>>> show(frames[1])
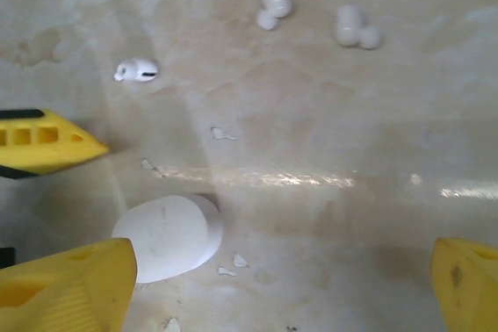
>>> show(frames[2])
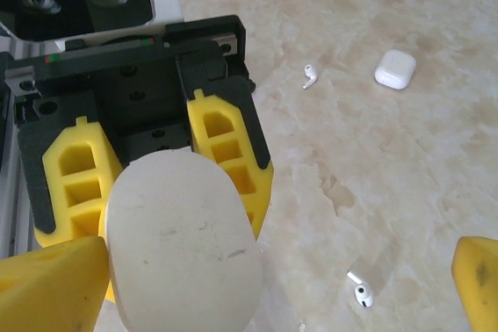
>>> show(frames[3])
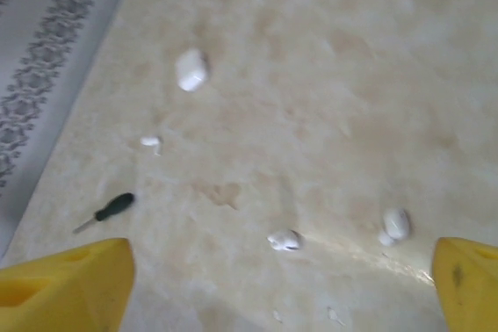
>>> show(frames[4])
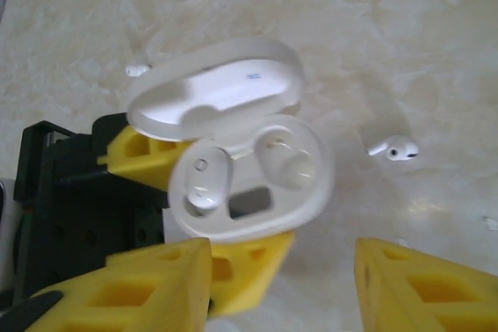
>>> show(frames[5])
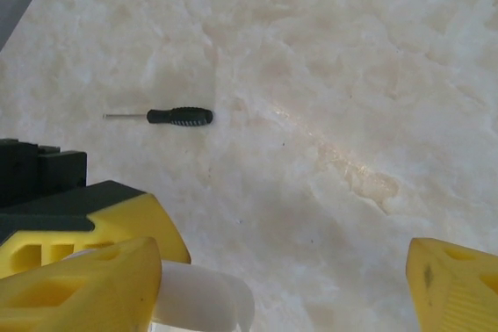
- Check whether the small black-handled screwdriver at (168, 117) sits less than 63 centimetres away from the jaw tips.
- yep
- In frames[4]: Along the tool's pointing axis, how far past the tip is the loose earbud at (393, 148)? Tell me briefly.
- 11.5 centimetres from the fingertips.
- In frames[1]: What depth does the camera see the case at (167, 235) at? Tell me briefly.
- Close to 17.4 centimetres.
